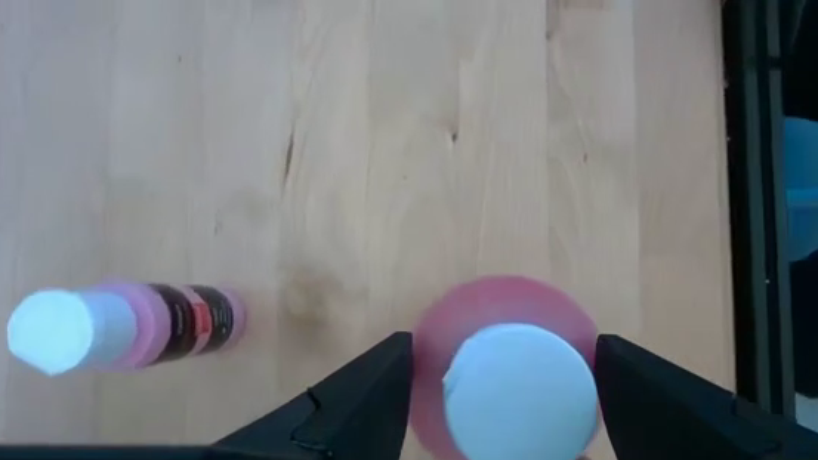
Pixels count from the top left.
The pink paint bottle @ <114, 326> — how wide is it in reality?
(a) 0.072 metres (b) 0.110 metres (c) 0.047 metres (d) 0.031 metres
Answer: d
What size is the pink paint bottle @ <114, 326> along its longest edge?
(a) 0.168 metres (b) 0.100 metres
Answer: b
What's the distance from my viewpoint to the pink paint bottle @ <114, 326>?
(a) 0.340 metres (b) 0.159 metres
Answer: b
